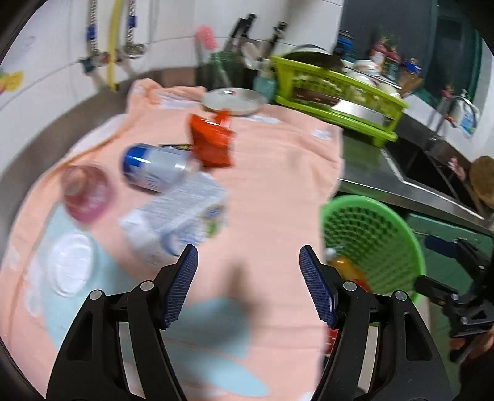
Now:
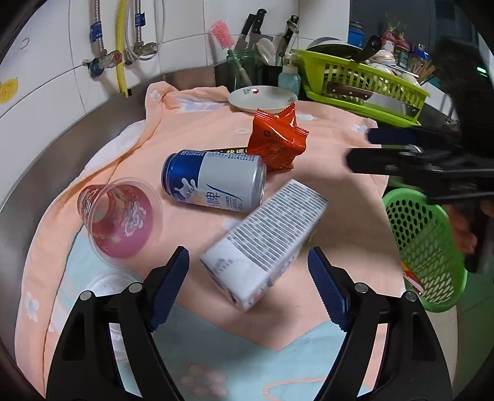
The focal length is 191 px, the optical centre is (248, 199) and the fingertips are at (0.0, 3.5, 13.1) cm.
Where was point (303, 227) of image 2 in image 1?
[188, 207]
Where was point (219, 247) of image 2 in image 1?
[131, 214]
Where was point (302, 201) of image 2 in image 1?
[198, 188]
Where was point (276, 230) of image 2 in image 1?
[170, 207]
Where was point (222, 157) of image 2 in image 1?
[160, 151]
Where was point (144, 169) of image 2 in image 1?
[113, 156]
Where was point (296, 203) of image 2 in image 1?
[193, 189]
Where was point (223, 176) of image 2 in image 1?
[158, 166]
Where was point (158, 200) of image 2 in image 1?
[116, 182]
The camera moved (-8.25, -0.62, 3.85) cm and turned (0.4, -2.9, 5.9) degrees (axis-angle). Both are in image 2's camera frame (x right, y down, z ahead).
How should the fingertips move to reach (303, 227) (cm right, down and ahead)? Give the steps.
In image 1: (188, 207)
Lens distortion: small
Corrected for the turn = (188, 207) rotated by (-0.4, 2.9, -5.9) degrees = (200, 214)
Shift in x = 200 − 303 = -103 px
Pixels from centre = 200 − 248 = -48 px
Depth = (focal length × move right − pixels from centre × move ahead) ÷ shift = (191 × (-8.25) − (-48) × 3.85) ÷ (-103) = (-1575.75 − (-184.8)) ÷ (-103) = -1390.95 ÷ (-103) = 13.5 cm
Right of the camera ≈ 4.1 cm
Down from the camera ≈ 2.1 cm
From the fingertips = (right, down, depth) − fingertips = (4.1, 2.1, 13.5) − (0.0, 3.5, 13.1) = (4.1, -1.4, 0.4) cm
Between the fingers? maybe
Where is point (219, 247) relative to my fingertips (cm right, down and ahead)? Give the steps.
In image 1: (131, 214)
Lens distortion: too large to triangulate
Depth by eye ≈ 12.5 cm
Right of the camera ≈ -1.9 cm
Down from the camera ≈ 3.3 cm
From the fingertips = (right, down, depth) − fingertips = (-1.9, 3.3, 12.5) − (0.0, 3.5, 13.1) = (-1.9, -0.2, -0.6) cm
Between the fingers? yes
